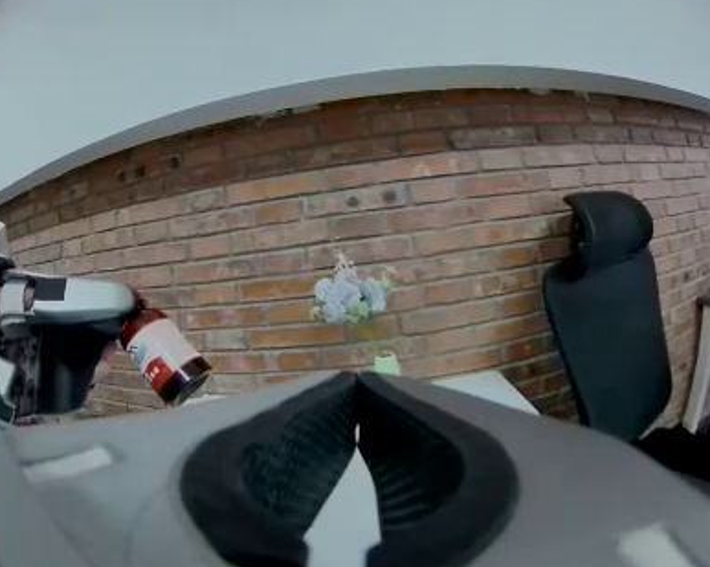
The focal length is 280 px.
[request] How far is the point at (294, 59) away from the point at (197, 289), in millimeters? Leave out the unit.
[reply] 572
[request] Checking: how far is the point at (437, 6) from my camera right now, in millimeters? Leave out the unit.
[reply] 383
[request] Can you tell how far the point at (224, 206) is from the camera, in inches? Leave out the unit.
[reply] 24.1
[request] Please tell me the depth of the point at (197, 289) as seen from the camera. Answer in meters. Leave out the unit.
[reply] 0.646
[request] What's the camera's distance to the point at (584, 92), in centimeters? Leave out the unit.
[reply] 51.6
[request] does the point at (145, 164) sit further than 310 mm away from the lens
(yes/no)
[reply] yes
